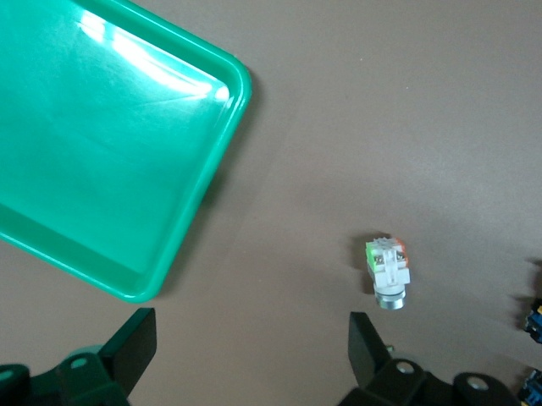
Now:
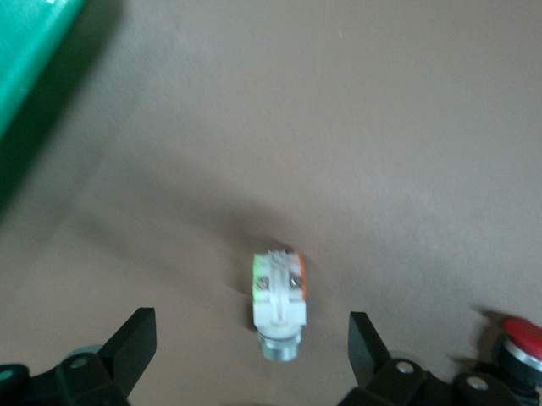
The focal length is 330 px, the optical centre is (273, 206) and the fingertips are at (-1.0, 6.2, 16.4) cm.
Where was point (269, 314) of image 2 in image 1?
[385, 279]
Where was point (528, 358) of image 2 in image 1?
out of view
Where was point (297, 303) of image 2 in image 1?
[403, 269]
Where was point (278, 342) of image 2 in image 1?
[391, 296]
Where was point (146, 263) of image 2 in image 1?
[293, 258]
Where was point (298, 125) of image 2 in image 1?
[384, 152]
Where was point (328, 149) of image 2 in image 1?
[406, 165]
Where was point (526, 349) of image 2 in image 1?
out of view
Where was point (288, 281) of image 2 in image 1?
[396, 255]
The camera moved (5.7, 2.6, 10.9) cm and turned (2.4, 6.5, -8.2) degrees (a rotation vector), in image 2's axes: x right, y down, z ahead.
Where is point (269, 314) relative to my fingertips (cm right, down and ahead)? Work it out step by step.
Same point in image 1: (385, 279)
Lens distortion: small
Corrected for the turn = (385, 279) rotated by (-2.4, -6.5, 8.2) degrees = (334, 304)
Disparity in x = 334 - 269 = 65 px
Pixels from centre = 334 - 273 = 61 px
Depth = (focal length * move right - pixels from centre * move ahead) / disparity = (330 * 5.7 - 61 * 10.9) / 65 = (1881 - 664.9) / 65 = 1216.1 / 65 = 18.7 cm
Right of the camera = (x - centre x) * depth / focal length = (269 - 273) * 18.7 / 330 = -0.2 cm
Down from the camera = (y - centre y) * depth / focal length = (314 - 206) * 18.7 / 330 = 6.1 cm
Offset = (right, down, depth) - fingertips = (-0.2, 6.1, 18.7) - (-1.0, 6.2, 16.4) = (0.8, -0.1, 2.3) cm
Between the fingers? no
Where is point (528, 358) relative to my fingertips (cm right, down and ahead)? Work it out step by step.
Same point in image 1: out of view, so can't triangulate
Estimated depth ≈ 20.9 cm
Right of the camera ≈ 16.3 cm
Down from the camera ≈ 9.7 cm
Offset = (right, down, depth) - fingertips = (16.3, 9.7, 20.9) - (-1.0, 6.2, 16.4) = (17.3, 3.5, 4.5) cm
Between the fingers? no
